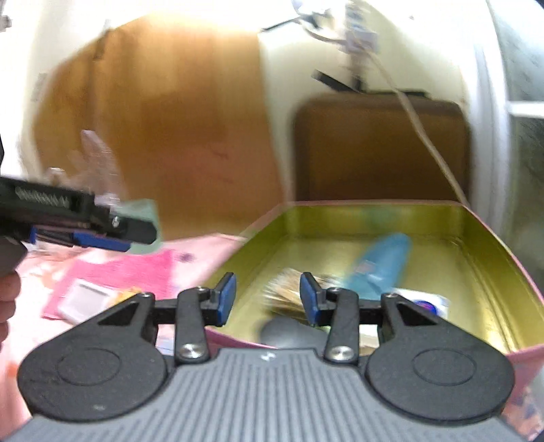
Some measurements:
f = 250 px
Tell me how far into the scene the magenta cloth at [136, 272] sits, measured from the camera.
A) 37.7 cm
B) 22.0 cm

A

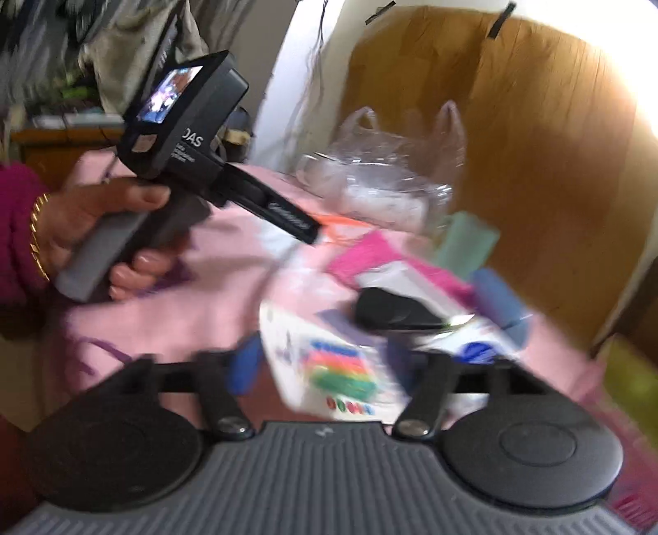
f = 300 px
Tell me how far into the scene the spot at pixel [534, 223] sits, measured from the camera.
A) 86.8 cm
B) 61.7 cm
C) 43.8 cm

C

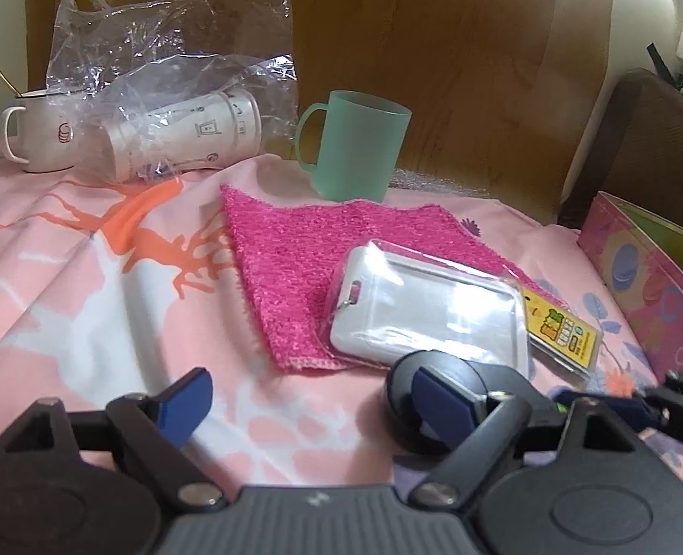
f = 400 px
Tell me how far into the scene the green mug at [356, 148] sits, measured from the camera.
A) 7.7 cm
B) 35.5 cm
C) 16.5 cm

B

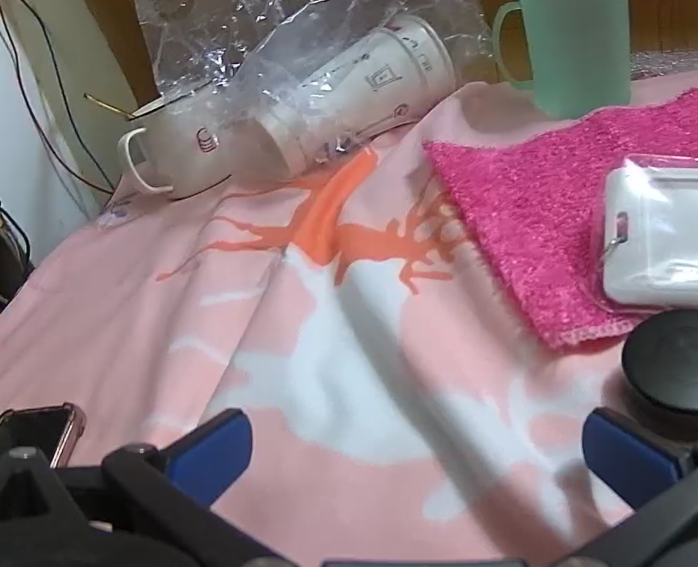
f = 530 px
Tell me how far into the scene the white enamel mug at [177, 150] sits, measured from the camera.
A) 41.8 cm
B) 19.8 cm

A

